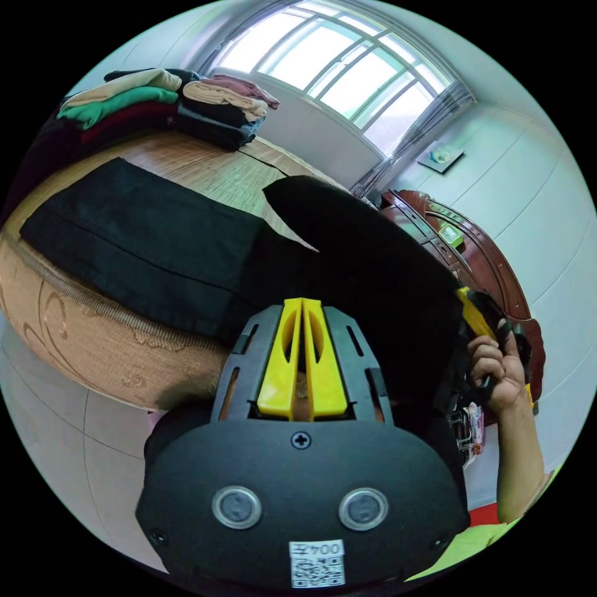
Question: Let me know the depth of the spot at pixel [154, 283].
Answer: 15.5cm

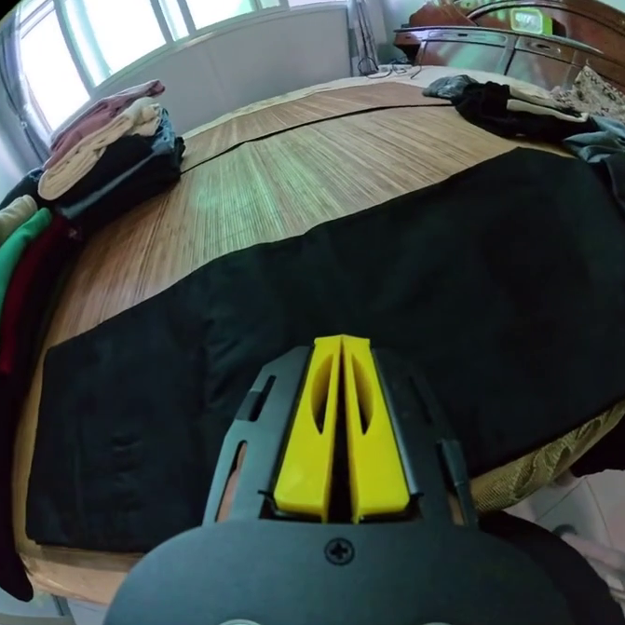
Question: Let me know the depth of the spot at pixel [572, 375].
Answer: 13.3cm

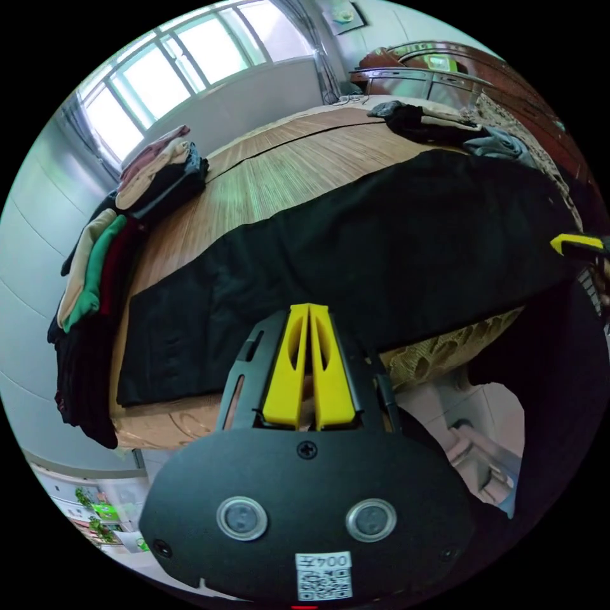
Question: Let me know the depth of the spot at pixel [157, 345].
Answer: 27.7cm

